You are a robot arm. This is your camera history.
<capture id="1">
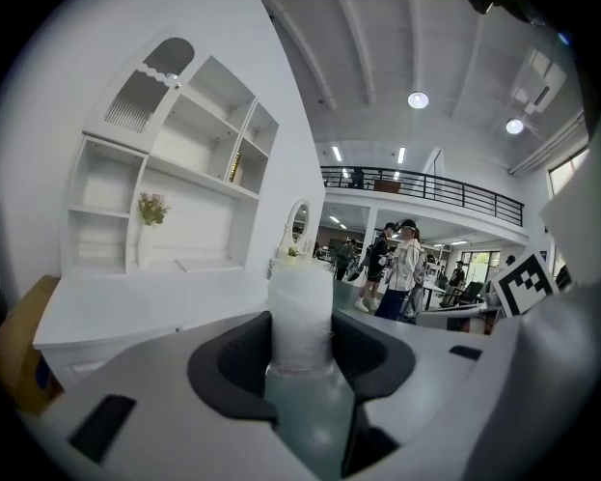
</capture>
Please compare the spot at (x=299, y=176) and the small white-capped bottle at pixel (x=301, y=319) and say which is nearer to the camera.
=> the small white-capped bottle at pixel (x=301, y=319)
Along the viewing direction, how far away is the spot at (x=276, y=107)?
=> 1109 millimetres
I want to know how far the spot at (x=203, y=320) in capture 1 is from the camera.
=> 376 millimetres
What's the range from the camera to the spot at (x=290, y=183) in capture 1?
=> 1657 millimetres
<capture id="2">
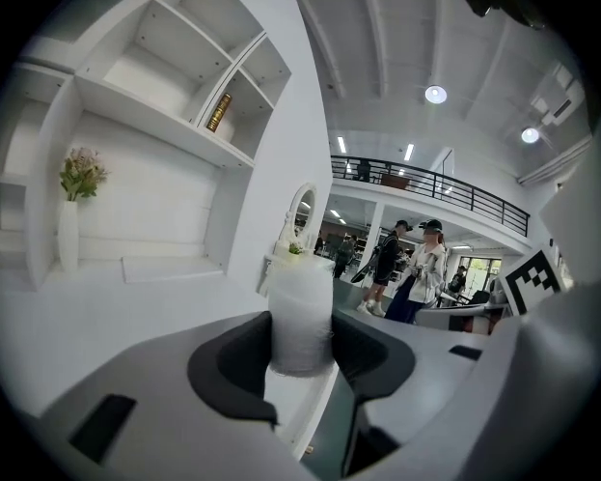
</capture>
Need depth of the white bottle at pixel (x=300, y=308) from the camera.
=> 96 millimetres
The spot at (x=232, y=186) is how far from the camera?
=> 632 millimetres
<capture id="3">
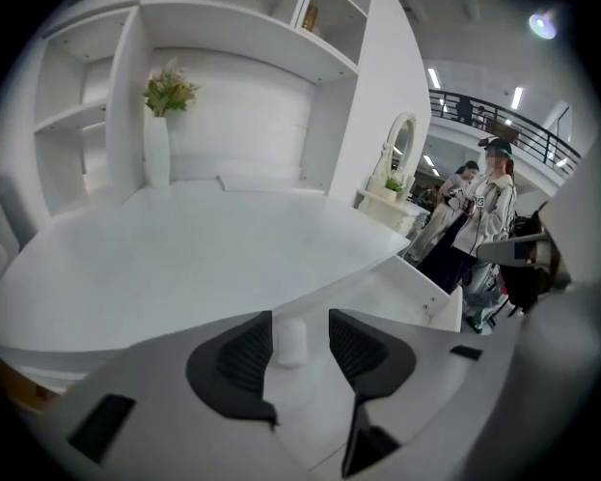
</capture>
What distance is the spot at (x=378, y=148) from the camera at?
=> 960 millimetres
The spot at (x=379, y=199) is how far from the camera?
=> 966 millimetres
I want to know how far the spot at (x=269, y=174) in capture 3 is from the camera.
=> 630 millimetres
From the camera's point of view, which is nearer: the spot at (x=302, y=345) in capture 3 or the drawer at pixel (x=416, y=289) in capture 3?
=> the spot at (x=302, y=345) in capture 3
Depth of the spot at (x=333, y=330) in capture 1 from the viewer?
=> 86 millimetres
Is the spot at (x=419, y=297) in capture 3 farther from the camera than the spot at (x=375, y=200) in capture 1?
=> no
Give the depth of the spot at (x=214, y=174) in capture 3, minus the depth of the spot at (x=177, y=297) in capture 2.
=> 157 millimetres
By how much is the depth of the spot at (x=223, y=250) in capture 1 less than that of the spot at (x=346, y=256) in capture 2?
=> 3269 millimetres
